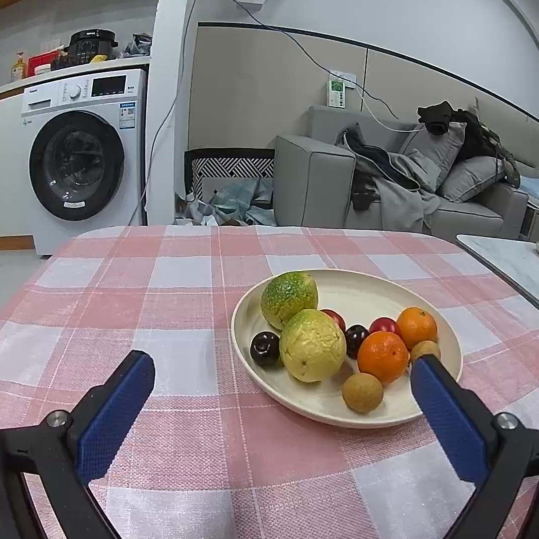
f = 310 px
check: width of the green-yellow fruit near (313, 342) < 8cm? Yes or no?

Yes

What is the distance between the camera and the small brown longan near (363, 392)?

Estimated at 18.1cm.

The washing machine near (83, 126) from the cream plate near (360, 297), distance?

They're about 124.0cm apart.

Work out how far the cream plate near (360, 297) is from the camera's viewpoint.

It's 32.1cm away.

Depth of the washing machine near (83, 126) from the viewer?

Its depth is about 95.6cm.

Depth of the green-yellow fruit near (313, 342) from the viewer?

19.4cm from the camera.

